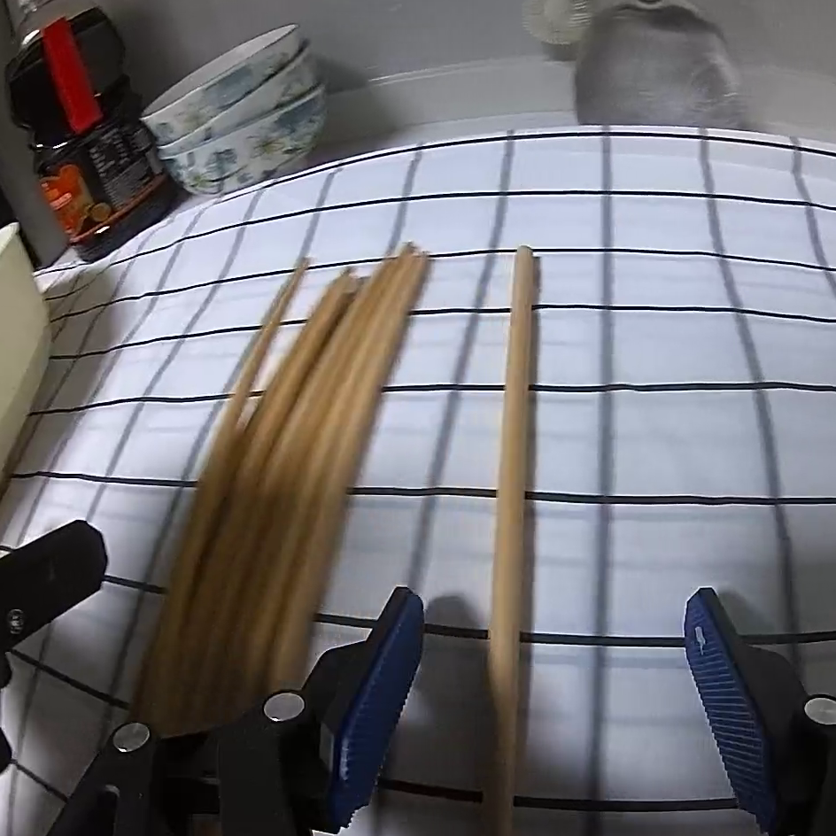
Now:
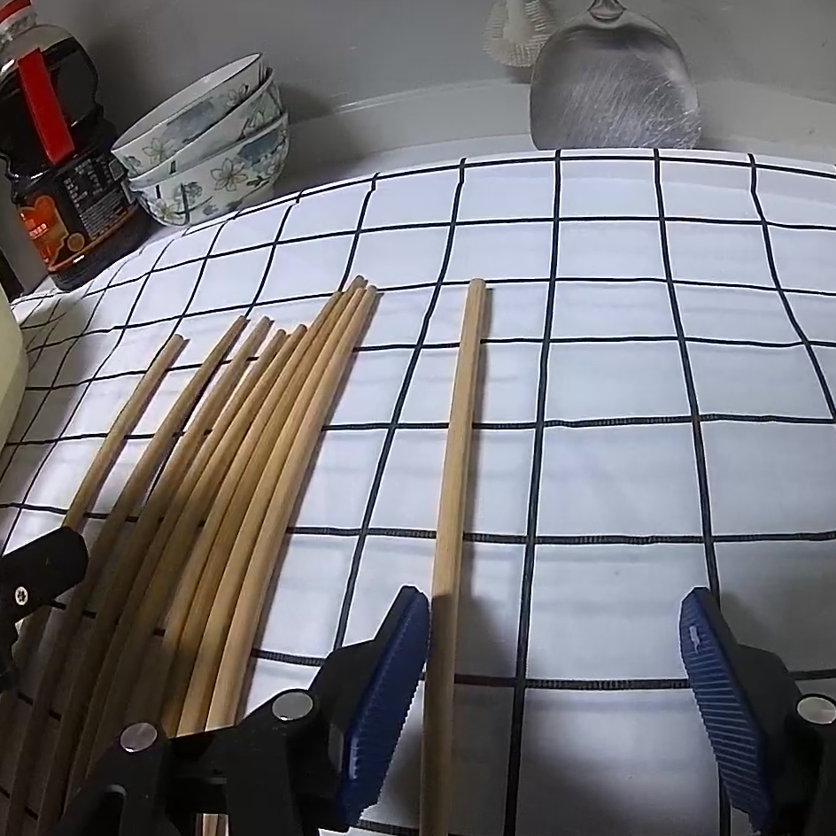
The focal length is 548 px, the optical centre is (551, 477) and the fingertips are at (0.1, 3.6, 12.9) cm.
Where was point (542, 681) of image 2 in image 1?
[618, 638]
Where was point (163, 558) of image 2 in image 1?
[222, 521]
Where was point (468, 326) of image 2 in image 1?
[518, 293]
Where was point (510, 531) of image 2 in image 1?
[576, 491]
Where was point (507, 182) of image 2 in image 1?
[556, 155]
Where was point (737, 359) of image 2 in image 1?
[791, 332]
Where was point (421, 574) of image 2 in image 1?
[485, 534]
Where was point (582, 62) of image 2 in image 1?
[624, 42]
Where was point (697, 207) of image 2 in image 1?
[745, 186]
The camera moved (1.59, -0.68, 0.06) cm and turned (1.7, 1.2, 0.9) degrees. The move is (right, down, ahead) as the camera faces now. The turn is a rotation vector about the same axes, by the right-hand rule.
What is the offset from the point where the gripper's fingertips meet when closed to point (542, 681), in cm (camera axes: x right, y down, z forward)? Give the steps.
Match in image 1: (618, 638)
Lens distortion: small
Without the rotation = (618, 638) rotated by (-1.7, -1.2, -0.9) degrees = (610, 654)
Shift in x = 610 − 542 = 68 px
Pixels from centre = 610 − 551 = 59 px
Depth = (focal length × move right − pixels from centre × move ahead) / shift = (548 × 1.59 − 59 × 0.06) / 68 = (871.32 − 3.54) / 68 = 867.78 / 68 = 12.8 cm
Right of the camera ≈ -0.2 cm
Down from the camera ≈ 5.0 cm
From the fingertips = (right, down, depth) − fingertips = (-0.2, 5.0, 12.8) − (0.1, 3.6, 12.9) = (-0.3, 1.4, -0.1) cm
Would closing now pinch that exact spot? maybe
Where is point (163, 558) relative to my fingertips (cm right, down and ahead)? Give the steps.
Match in image 1: (222, 521)
Lens distortion: too large to triangulate
Depth by eye ≈ 14.1 cm
Right of the camera ≈ -12.4 cm
Down from the camera ≈ 2.6 cm
From the fingertips = (right, down, depth) − fingertips = (-12.4, 2.6, 14.1) − (0.1, 3.6, 12.9) = (-12.5, -1.0, 1.2) cm
Would closing now pinch that exact spot? no
